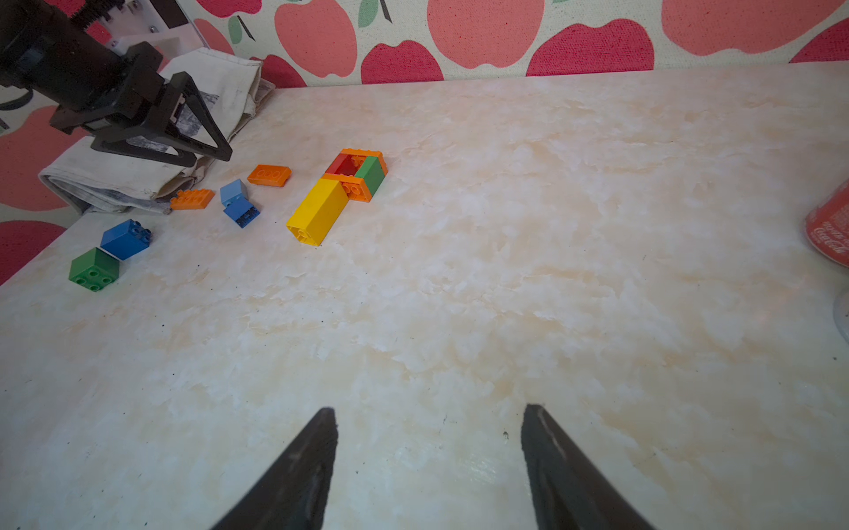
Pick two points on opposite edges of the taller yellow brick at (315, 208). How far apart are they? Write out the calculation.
Physical span ≈ 4.3 cm
Opposite edges: (304, 201), (334, 221)
Span in the image = √((334 - 304)² + (221 - 201)²) = 36 px
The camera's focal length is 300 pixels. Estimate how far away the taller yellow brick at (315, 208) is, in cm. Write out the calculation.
Depth = focal length · physical span / span in the image = 300 · 4.3 / 36 = 35.8 cm
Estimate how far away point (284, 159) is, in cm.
50.0
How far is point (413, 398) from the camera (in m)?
0.24
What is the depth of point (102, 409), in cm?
30.1
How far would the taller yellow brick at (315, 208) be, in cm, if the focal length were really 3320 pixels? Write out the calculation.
Depth = focal length · physical span / span in the image = 3320 · 4.3 / 36 = 396.6 cm
